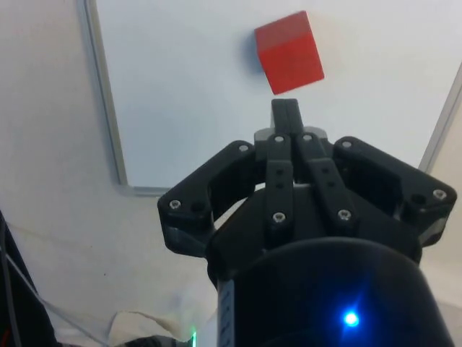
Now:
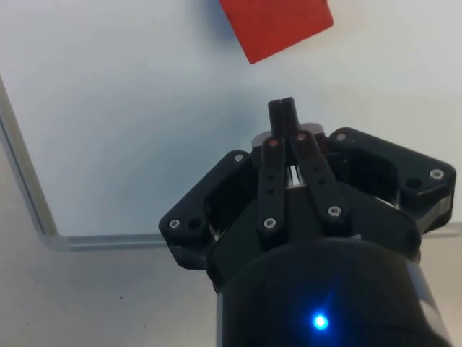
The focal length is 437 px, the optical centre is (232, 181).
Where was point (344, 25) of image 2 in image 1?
[332, 65]
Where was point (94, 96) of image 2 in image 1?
[168, 97]
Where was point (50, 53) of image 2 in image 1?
[144, 70]
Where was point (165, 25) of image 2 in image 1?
[220, 58]
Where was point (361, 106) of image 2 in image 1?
[339, 113]
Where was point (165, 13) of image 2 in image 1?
[221, 51]
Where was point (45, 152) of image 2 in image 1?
[128, 130]
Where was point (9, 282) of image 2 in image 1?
[85, 216]
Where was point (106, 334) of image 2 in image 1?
[147, 257]
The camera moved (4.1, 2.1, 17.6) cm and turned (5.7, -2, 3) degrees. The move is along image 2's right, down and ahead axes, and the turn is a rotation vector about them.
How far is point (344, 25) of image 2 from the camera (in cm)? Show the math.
Same point in image 1: (332, 65)
Lens distortion: small
With the camera's turn undone = (332, 65) rotated by (-5.7, 2, -3) degrees = (341, 104)
Shift in y = 104 − 25 = 79 px
Pixels from centre = 104 − 181 = -77 px
Depth = (focal length × move down − pixels from centre × move ahead) / shift = (437 × 2.1 − (-77) × 17.6) / 79 = (917.7 − (-1355.2)) / 79 = 2272.9 / 79 = 28.8 cm
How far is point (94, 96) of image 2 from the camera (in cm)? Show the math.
Same point in image 1: (168, 97)
Lens distortion: small
With the camera's turn undone = (168, 97) rotated by (-5.7, 2, -3) degrees = (181, 145)
Shift in x = 181 − 94 = 87 px
Pixels from centre = 181 − 232 = -51 px
Depth = (focal length × move right − pixels from centre × move ahead) / shift = (437 × 4.1 − (-51) × 17.6) / 87 = (1791.7 − (-897.6)) / 87 = 2689.3 / 87 = 30.9 cm
